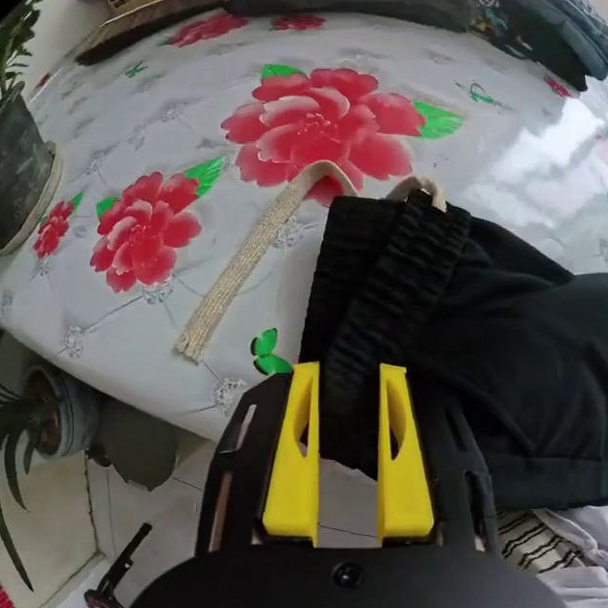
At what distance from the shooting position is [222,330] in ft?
0.707

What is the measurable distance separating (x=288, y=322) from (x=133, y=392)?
0.162 meters

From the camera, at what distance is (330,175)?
9.38 inches

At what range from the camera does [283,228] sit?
234 mm

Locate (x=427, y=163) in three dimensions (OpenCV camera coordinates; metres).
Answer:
(0.115, -0.148, 0.240)

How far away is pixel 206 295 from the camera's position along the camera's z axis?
22.3 centimetres

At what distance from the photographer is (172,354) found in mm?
216

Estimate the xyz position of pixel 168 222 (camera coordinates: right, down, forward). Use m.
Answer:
(-0.130, -0.081, 0.246)

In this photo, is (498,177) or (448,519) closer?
(448,519)

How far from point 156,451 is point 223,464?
0.761 metres

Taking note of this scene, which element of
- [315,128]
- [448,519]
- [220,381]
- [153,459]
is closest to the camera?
[448,519]

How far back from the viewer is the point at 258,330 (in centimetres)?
21.4

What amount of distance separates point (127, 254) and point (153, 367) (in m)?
0.114

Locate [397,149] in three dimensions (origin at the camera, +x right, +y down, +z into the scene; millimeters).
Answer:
(85, -159, 244)

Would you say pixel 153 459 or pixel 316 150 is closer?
pixel 316 150

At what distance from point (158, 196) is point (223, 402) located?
0.213 meters

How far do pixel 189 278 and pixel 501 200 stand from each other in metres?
0.312

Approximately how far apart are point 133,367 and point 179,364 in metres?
0.052

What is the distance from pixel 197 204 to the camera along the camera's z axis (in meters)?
0.247

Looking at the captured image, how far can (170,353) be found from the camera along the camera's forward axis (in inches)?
8.51

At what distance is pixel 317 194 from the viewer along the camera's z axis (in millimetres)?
239

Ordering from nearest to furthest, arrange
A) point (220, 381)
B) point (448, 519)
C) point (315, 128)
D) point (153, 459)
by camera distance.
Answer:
point (448, 519), point (220, 381), point (315, 128), point (153, 459)

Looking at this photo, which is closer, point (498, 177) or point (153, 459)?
point (498, 177)
